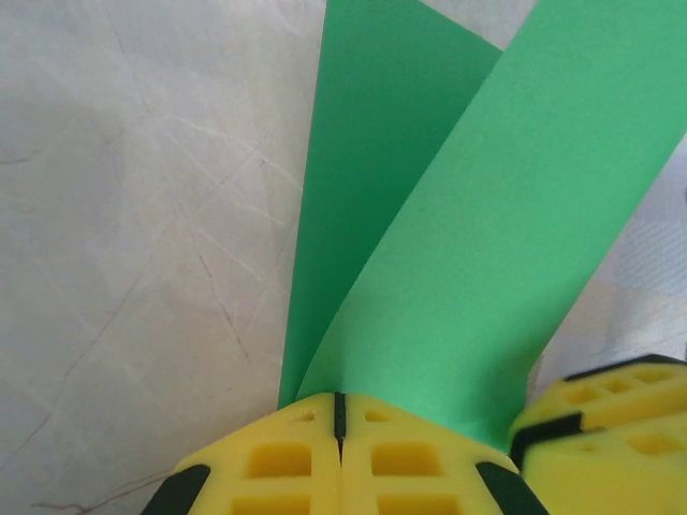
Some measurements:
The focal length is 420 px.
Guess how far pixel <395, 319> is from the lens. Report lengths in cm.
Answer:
Depth: 9.8 centimeters.
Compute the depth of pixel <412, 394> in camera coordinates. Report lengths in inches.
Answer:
Pixel <412, 394> sits about 4.2 inches away.
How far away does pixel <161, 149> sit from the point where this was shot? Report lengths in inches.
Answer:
I'd say 2.6 inches.
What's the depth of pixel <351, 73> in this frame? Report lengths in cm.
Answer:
I'd estimate 8.4 centimeters.
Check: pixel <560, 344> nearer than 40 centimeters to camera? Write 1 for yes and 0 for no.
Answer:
1
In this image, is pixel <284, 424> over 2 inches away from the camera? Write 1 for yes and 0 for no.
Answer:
1
